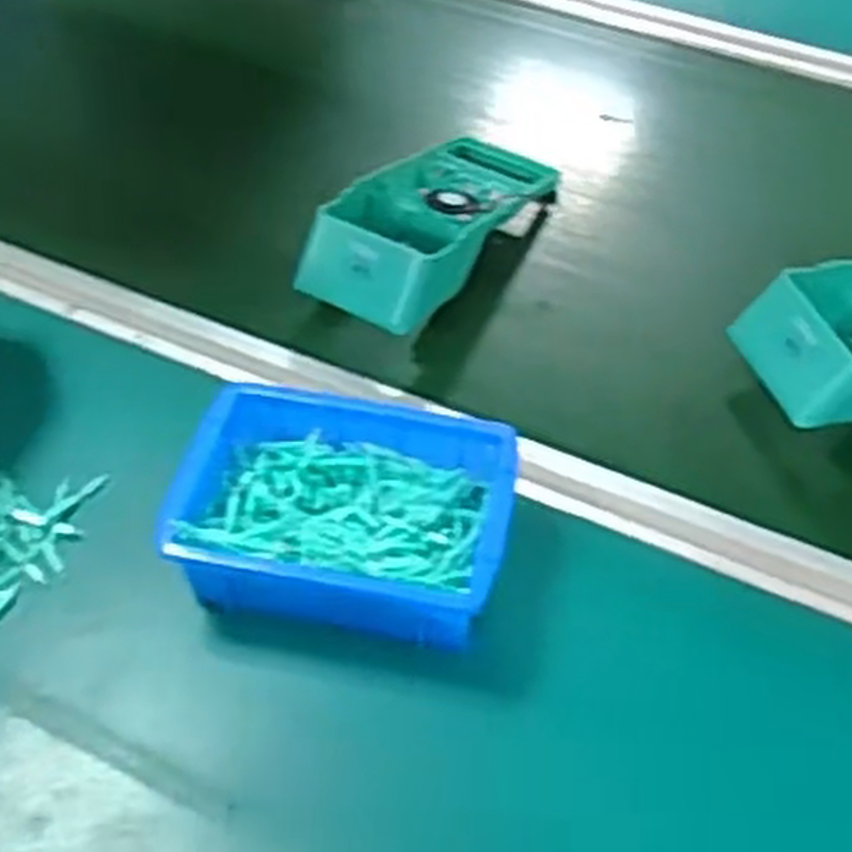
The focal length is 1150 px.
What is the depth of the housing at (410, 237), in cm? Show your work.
Edge pixels: (335, 308), (500, 147)
True size ≈ 14.1 cm
Apparent size = √((500 − 335)² + (308 − 147)²) = 231 px
Distance = focal length × true size ÷ apparent size = 1150 × 14.1 ÷ 231 = 70.2 cm
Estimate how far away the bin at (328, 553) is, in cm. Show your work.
Edge pixels: (169, 489), (506, 548)
True size ≈ 16.0 cm
Apparent size = √((506 − 169)² + (548 − 489)²) = 342 px
Distance = focal length × true size ÷ apparent size = 1150 × 16.0 ÷ 342 = 53.8 cm
